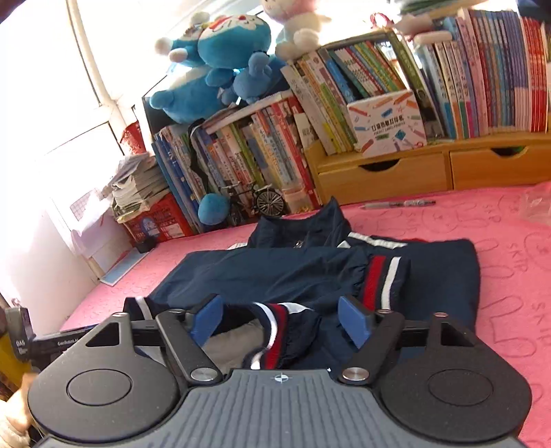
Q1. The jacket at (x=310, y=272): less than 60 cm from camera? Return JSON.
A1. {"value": true}

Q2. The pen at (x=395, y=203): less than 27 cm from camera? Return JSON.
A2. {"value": false}

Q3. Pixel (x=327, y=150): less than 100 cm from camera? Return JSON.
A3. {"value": true}

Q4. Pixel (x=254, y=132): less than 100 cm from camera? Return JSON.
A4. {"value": true}

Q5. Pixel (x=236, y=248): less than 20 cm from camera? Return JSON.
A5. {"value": false}

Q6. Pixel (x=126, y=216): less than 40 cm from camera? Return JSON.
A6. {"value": false}

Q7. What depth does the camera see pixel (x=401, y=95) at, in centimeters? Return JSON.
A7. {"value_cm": 32.7}

